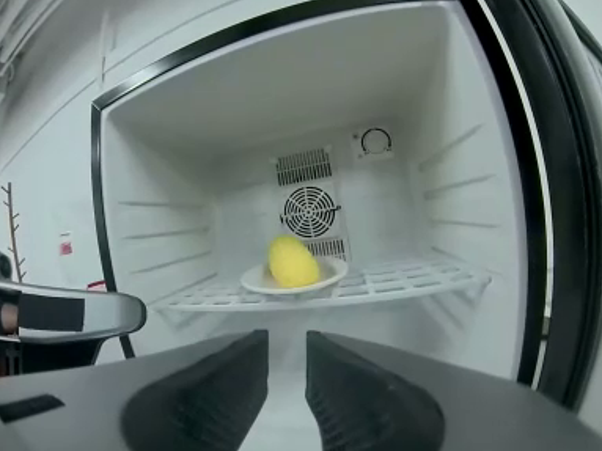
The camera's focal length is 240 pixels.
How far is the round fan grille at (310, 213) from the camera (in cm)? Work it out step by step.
True span ≈ 8.3 cm
Endpoints: (291, 194), (328, 230)
Span in pixels = √((328 − 291)² + (230 − 194)²) = 52 px
Distance = focal length × true span / span in pixels = 240 × 8.3 / 52 = 38.3 cm
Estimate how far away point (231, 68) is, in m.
0.204
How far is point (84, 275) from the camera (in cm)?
93.7
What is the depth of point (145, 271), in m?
0.254
